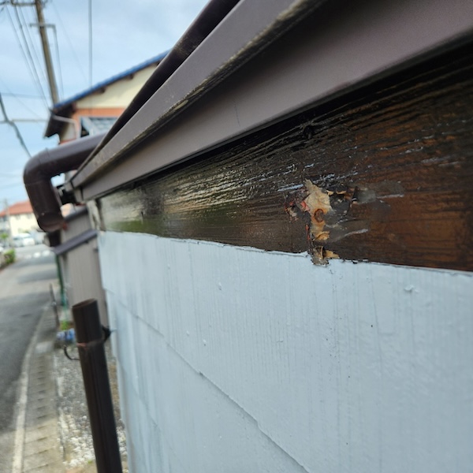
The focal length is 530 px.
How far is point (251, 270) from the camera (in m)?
0.664
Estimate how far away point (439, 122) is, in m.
0.586
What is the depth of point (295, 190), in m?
0.633
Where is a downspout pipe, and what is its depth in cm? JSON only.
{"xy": [48, 171], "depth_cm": 107.3}
